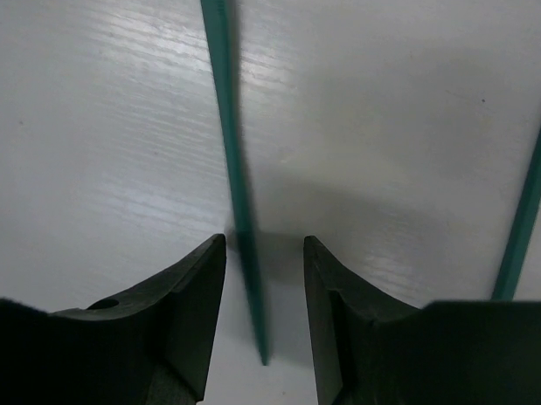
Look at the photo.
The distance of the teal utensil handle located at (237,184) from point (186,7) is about 7.0 cm.
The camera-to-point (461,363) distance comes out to 3.0 cm.
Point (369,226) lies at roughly 14.4 cm from the camera.
